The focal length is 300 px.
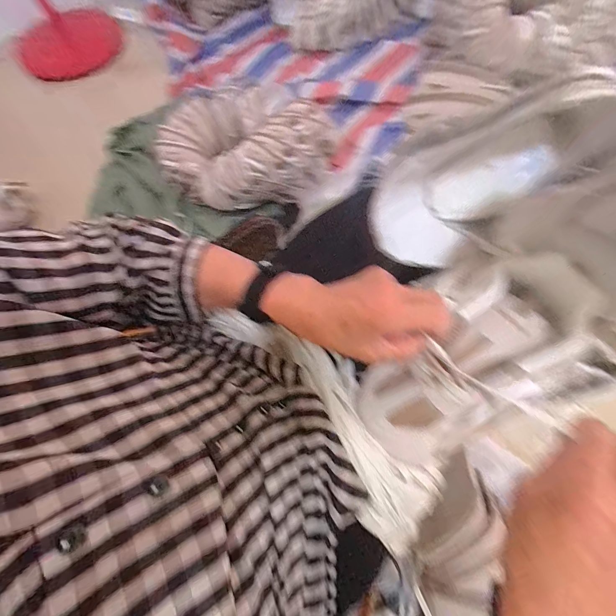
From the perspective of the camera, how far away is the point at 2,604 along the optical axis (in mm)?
117

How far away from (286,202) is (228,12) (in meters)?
1.361

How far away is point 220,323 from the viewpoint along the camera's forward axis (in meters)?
0.381

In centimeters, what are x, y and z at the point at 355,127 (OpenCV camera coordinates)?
(18.3, -68.8, 116.2)

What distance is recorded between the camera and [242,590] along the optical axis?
19.6 centimetres

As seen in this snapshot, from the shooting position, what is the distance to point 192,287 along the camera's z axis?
0.294 metres

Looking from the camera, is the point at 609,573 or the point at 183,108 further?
the point at 183,108

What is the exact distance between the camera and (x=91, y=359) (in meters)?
0.216

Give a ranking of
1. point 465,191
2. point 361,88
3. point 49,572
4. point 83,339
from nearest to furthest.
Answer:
point 49,572 → point 83,339 → point 465,191 → point 361,88

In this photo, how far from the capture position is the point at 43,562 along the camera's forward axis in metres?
0.134

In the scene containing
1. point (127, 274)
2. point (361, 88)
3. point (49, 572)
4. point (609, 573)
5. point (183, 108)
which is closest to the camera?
point (49, 572)

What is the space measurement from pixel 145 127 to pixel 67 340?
1315 millimetres

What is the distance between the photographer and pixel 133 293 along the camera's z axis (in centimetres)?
29.4

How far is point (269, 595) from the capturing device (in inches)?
8.31

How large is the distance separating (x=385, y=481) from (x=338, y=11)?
5.008 feet

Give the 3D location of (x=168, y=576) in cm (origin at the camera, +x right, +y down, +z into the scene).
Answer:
(-7.4, 14.2, 16.1)

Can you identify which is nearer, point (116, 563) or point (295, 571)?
point (116, 563)

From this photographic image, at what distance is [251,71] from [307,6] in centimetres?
31.6

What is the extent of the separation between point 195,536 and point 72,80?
7.627 feet

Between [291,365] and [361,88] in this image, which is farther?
[361,88]

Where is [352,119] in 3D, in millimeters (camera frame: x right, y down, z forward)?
(175, -732, 1183)

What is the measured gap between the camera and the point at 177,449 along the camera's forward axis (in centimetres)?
19.3

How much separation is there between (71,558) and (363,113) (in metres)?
1.386
